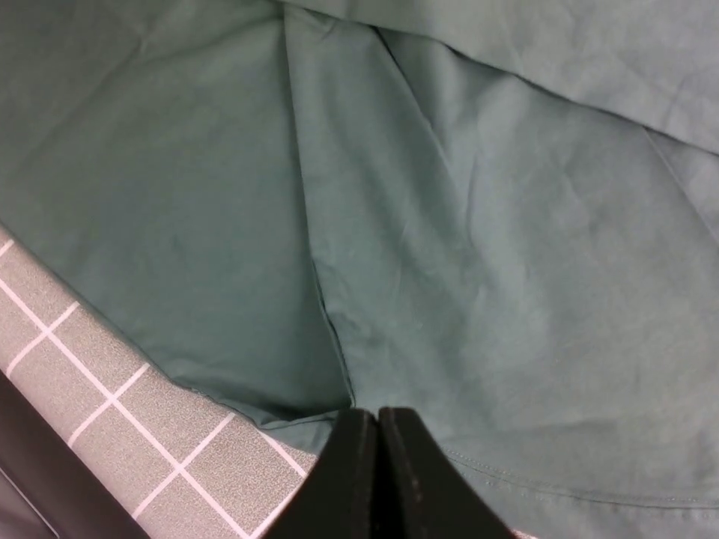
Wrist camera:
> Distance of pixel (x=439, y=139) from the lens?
roughly 348mm
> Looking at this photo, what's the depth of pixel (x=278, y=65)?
roughly 359mm
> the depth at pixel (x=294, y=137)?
roughly 353mm
